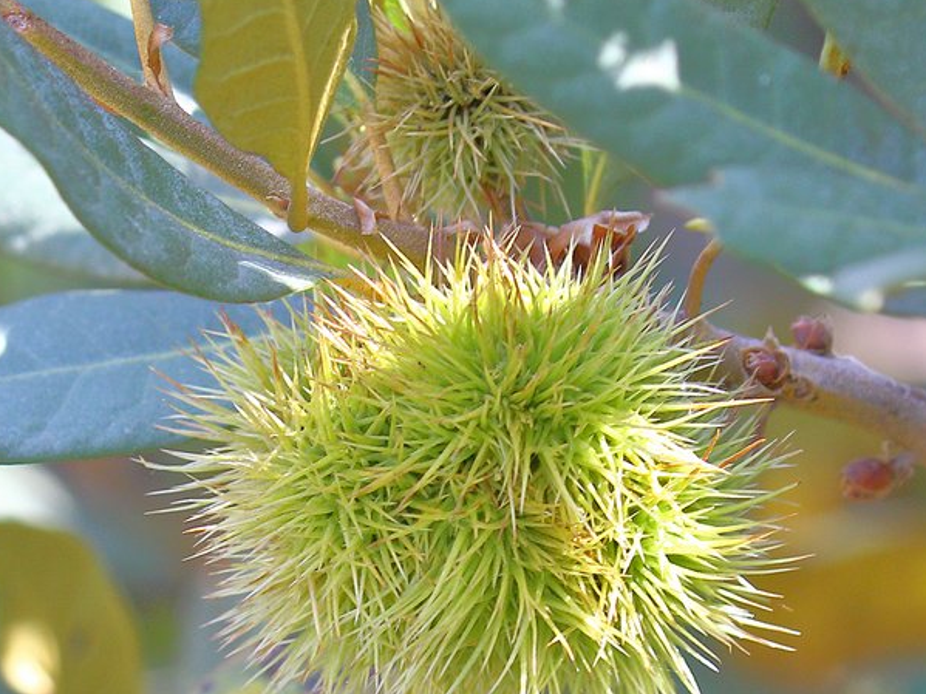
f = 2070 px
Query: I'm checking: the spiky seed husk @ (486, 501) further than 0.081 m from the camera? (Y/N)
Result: Y.
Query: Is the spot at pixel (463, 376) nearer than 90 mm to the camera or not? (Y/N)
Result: N.
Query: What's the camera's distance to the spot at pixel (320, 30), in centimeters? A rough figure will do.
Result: 11 cm.
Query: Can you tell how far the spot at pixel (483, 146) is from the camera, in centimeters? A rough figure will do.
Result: 13 cm.
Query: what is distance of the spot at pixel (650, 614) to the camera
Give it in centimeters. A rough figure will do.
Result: 11 cm.
